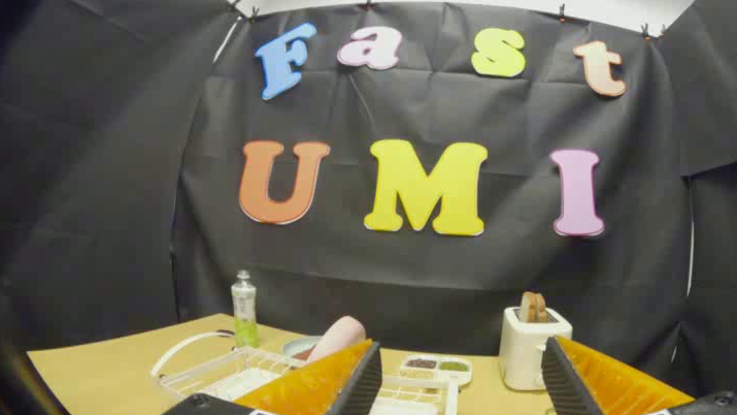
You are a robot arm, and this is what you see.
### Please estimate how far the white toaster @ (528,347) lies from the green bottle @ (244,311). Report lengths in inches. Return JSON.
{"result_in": 24.0}

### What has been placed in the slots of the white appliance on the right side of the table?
Slices of bread.

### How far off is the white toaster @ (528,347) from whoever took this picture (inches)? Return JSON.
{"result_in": 20.0}

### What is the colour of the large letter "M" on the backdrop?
The large letter "M" is yellow.

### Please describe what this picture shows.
The picture shows two gripper fingers in front of a table holding a bottle, a white basket, a toaster and other items, with colourful letters reading "Fast UMI" on a black backdrop behind it.

